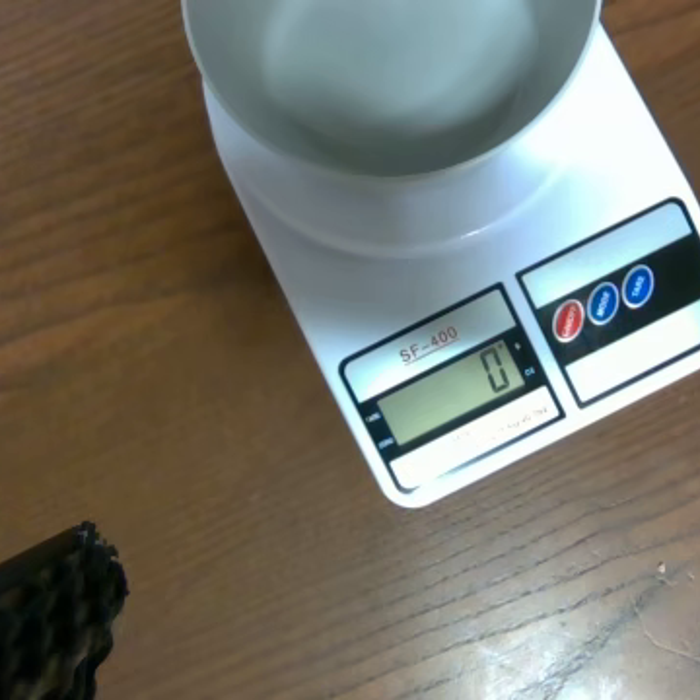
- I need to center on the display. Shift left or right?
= right
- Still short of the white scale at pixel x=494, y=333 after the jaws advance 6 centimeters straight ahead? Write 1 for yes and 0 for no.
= 1
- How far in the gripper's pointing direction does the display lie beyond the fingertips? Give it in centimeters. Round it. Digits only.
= 13
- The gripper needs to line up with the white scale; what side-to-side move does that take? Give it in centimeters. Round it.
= right 3
